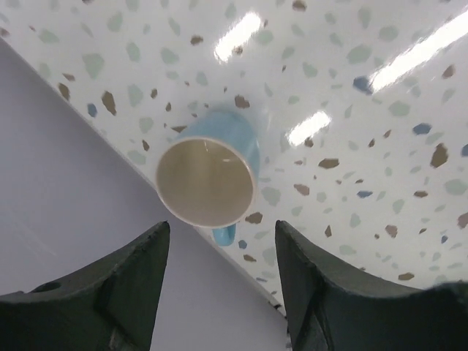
**Question:** Measuring distance in pixels from the image's bottom edge, which of the light blue cup or the handle is farther? Return JSON.
**Answer:** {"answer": "the light blue cup"}

**Question:** Printing this photo line by line beginning at the top, would the handle start printing later than the light blue cup? Return JSON.
**Answer:** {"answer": "yes"}

